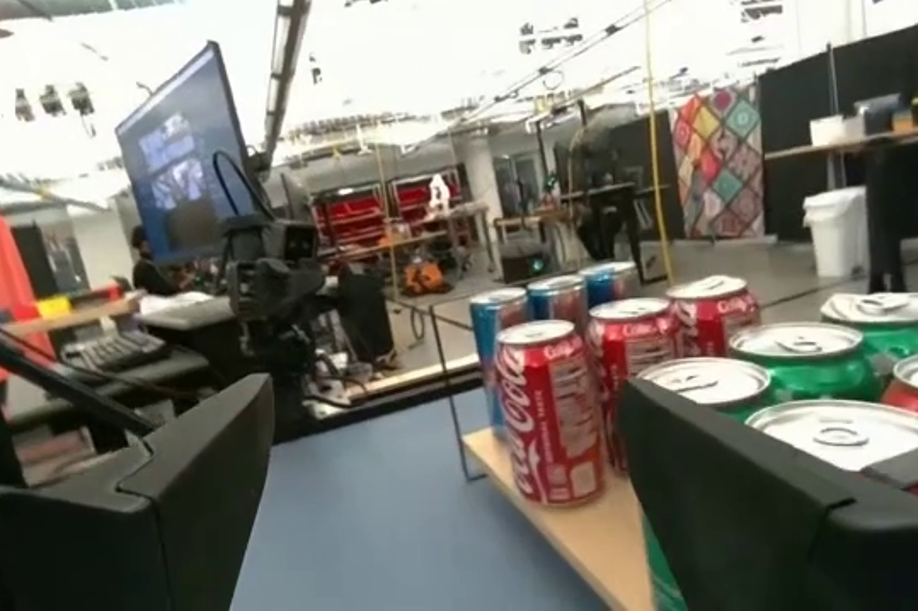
Question: Is the shelf board located at (591,531) less than 40 cm from the gripper's fingertips? True or false?
Answer: True

Question: In which direction and by how much should the end effector translate sideways to align with the red Coca-Cola can located at (542,365)?
Answer: 8.2 cm to the right

Question: Tell me whether the jaws would still fall short of the green can located at (811,354) once pushed 7.1 cm along their axis. True or false?
Answer: True

Question: right shift needed to reach the green can located at (811,354)? True or false?
Answer: True

Question: Along the line the hand is pointing, how far ahead of the fingertips does the red Coca-Cola can located at (542,365) lie?
Answer: 23.7 cm

